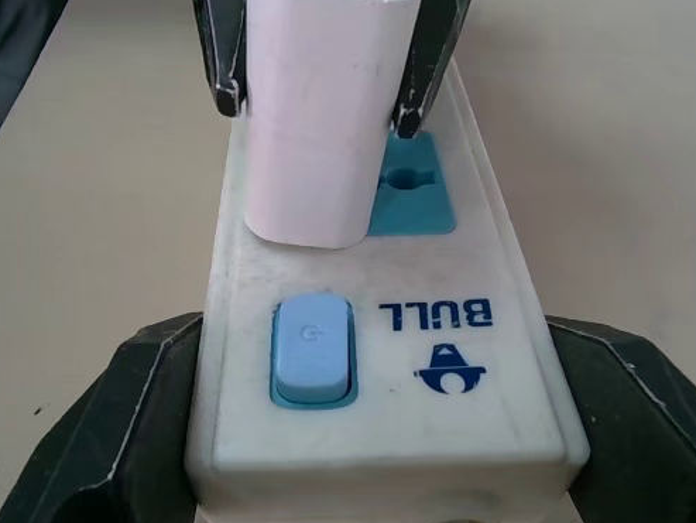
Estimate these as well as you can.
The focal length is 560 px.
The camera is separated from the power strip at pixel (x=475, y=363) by 8.4 cm.
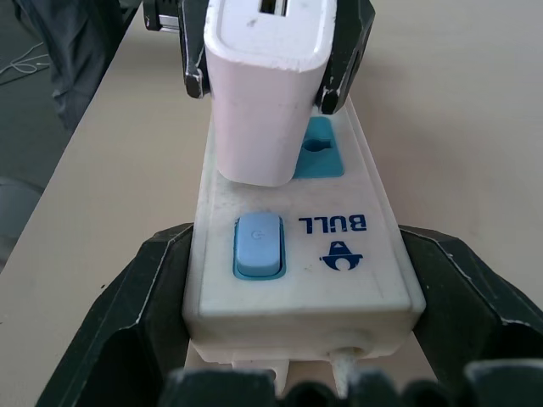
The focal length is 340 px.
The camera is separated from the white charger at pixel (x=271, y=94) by 7.1 cm.
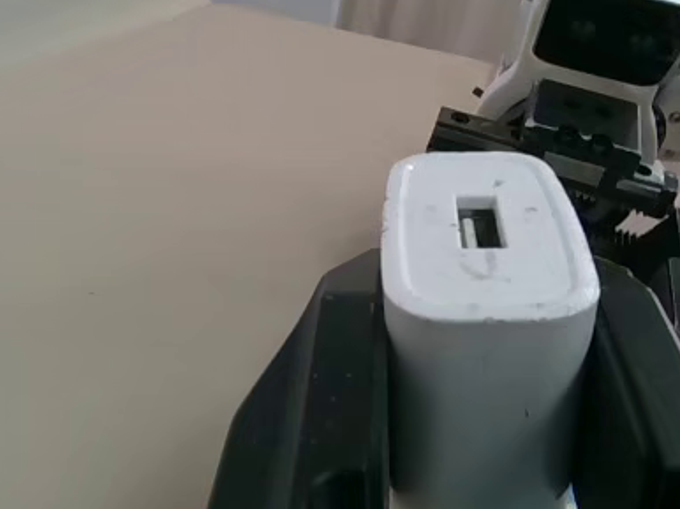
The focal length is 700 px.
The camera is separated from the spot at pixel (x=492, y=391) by 6.9 cm.
